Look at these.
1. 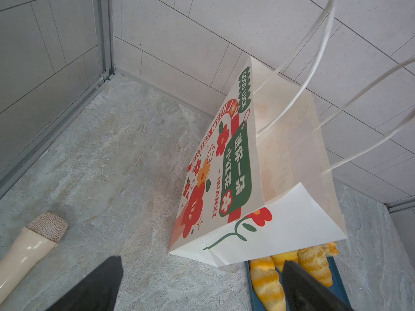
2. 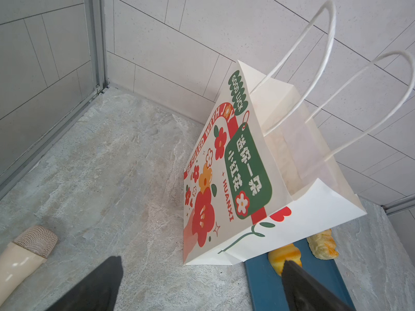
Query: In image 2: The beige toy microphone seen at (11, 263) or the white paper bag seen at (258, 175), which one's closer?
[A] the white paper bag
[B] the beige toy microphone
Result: A
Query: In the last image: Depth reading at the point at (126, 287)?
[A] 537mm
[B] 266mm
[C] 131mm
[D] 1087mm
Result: B
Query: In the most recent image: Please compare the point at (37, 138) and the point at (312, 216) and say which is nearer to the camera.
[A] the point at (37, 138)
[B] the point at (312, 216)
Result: B
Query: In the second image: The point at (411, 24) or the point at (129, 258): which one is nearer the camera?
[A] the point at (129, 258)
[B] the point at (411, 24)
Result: A
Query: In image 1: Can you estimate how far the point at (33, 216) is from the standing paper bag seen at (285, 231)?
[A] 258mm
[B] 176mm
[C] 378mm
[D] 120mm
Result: C
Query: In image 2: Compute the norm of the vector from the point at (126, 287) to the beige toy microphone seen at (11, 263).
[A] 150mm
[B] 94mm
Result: A
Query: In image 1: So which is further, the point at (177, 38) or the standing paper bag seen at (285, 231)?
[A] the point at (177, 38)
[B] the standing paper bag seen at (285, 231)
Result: A
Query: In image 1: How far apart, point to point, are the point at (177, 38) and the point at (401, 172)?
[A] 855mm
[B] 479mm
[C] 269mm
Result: A
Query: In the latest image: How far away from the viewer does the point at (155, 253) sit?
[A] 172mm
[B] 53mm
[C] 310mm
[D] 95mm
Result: C
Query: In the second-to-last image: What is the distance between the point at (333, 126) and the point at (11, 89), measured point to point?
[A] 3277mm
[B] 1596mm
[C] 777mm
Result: C
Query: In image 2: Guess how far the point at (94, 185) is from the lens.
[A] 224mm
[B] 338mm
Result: B
